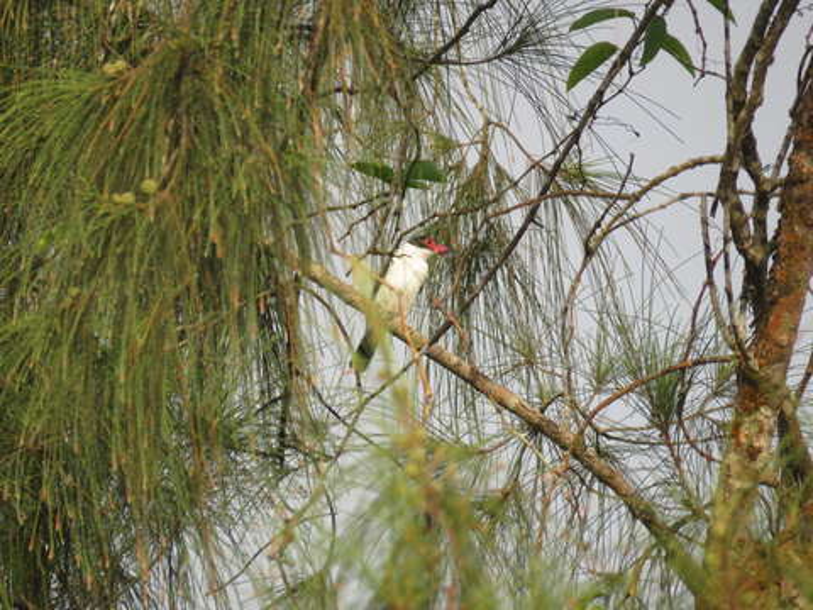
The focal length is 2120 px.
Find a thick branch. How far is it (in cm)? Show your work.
Position in the image: (530, 421)
Endpoints: (300, 261), (700, 573)
Size in the image = √((700 - 300)² + (573 - 261)²) = 507 px
True size ≈ 70.4 cm
Distance = focal length × true size / size in the image = 2120 × 70.4 / 507 = 294.4 cm
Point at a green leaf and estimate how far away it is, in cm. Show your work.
Position in the image: (600, 17)
Endpoints: (571, 26), (632, 12)
Size in the image = √((632 - 571)² + (26 - 12)²) = 63 px
True size ≈ 8.4 cm
Distance = focal length × true size / size in the image = 2120 × 8.4 / 63 = 282.7 cm
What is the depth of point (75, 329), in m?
2.38
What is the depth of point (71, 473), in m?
2.69
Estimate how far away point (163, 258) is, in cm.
236.8
